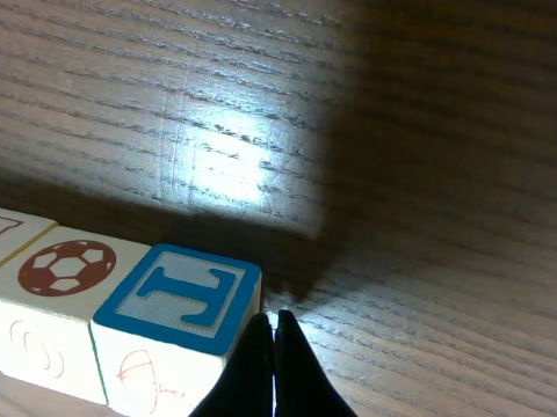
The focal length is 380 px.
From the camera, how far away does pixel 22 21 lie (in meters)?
0.078

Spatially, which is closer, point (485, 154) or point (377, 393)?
point (485, 154)

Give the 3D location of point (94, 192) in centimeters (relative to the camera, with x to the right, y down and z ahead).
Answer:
(-4.8, -0.4, 9.6)

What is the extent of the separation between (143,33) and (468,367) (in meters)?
0.109

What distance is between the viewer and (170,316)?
0.265 ft

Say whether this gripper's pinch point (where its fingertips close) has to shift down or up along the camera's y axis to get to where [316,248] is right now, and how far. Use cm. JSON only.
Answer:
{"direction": "up", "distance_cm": 2.5}

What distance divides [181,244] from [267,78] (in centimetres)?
4.9

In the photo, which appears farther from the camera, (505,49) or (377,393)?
(377,393)

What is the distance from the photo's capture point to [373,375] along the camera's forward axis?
106mm

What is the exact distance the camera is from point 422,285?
0.088m

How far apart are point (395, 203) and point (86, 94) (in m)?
0.072

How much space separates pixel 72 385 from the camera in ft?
0.304

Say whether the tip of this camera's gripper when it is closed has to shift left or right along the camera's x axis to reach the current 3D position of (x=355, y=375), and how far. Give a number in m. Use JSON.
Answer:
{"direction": "right", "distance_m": 0.025}

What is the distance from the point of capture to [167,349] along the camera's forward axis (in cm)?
7.6

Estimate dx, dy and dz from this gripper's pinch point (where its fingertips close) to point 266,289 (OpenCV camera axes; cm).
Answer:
(0.0, -1.3, 0.4)

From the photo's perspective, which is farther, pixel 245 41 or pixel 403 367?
pixel 403 367

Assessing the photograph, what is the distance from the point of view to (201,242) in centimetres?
9.6

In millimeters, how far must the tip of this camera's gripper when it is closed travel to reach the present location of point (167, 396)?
26

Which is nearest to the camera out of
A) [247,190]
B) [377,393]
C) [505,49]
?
[505,49]

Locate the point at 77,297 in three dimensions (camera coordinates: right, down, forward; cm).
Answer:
(-4.6, 2.0, 8.4)

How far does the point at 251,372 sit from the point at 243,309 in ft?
0.061

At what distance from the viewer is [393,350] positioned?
0.099m

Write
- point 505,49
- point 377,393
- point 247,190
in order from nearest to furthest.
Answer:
point 505,49
point 247,190
point 377,393

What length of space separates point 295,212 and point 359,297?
0.027 metres

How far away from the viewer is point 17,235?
0.319 feet

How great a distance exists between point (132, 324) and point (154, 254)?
21mm

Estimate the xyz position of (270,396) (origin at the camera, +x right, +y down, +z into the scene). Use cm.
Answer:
(-0.1, 3.6, 7.1)
